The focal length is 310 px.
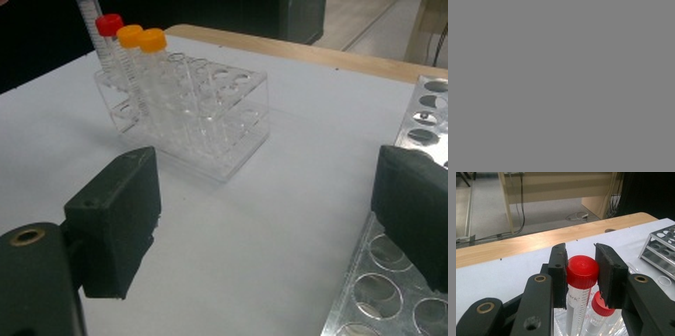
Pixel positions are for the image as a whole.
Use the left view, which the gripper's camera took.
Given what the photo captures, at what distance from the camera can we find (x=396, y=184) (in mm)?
86

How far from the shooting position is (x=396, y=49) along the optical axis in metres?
1.933

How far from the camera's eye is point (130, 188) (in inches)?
3.21

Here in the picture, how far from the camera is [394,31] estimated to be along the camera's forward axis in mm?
2149

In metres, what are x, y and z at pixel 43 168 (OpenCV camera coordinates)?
(-0.187, 0.001, 0.329)

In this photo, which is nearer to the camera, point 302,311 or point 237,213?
point 302,311

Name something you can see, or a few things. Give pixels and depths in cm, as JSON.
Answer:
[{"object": "red-capped tube", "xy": [108, 23], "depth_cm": 25.3}]

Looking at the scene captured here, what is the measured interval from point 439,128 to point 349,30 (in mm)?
2433

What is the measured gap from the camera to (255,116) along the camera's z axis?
0.295m

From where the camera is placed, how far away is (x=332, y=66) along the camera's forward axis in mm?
459

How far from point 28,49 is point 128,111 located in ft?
2.158

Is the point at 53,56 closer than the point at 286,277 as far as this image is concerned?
No

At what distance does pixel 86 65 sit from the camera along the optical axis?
515mm

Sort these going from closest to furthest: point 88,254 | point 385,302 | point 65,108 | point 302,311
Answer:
point 88,254 < point 385,302 < point 302,311 < point 65,108

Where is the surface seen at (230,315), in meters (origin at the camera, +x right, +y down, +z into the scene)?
(0.004, 0.095, 0.196)

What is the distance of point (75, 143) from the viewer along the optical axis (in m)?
0.355

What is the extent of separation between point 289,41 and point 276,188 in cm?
156.3

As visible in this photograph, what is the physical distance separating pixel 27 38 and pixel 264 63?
67.7cm
